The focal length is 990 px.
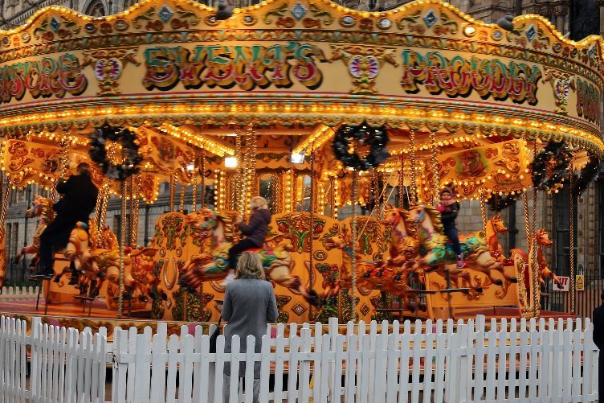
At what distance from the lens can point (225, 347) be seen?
30.5ft

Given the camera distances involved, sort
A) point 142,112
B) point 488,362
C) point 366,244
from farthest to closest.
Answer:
point 366,244, point 142,112, point 488,362

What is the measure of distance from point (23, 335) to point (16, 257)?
25.8 ft

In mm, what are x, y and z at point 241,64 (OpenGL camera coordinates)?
(-761, 1715, -12378)

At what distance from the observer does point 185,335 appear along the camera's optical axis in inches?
352

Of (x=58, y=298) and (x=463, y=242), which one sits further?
(x=58, y=298)

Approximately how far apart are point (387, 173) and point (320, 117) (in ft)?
28.1

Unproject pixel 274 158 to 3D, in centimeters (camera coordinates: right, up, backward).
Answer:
(-47, 73, -1661)

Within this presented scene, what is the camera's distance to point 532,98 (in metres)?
13.7

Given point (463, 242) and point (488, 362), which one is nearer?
point (488, 362)

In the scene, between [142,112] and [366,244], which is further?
[366,244]

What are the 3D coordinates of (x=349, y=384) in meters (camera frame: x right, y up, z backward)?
(0.46, -1.78, -9.69)

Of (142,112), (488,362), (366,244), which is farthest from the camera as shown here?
(366,244)

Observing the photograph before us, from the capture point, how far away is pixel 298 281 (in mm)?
13336

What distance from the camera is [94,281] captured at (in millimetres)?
16881

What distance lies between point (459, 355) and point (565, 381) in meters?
1.55

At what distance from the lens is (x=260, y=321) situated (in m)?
9.65

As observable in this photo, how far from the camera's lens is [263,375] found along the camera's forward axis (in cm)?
907

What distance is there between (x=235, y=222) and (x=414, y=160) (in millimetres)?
2971

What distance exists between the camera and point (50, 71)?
519 inches

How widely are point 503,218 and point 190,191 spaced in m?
17.1

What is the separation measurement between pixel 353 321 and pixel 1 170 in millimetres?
10358

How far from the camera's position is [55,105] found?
1312cm
